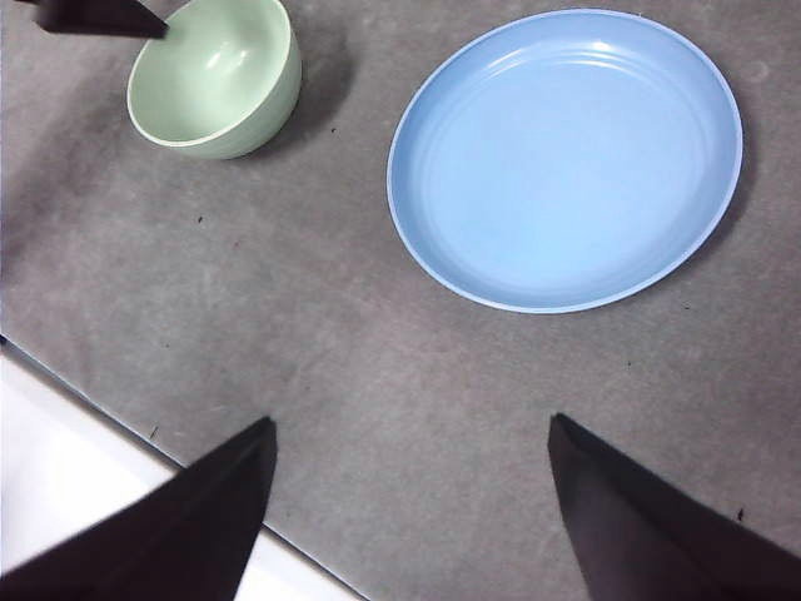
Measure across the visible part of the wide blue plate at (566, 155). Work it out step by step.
Real size ≈ 20.0 cm
Opposite edges: (392, 218), (736, 104)
Size in the image = √((736 − 392)² + (218 − 104)²) = 362 px
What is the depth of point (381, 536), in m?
0.315
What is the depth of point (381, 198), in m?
0.388
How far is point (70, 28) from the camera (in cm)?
34.6
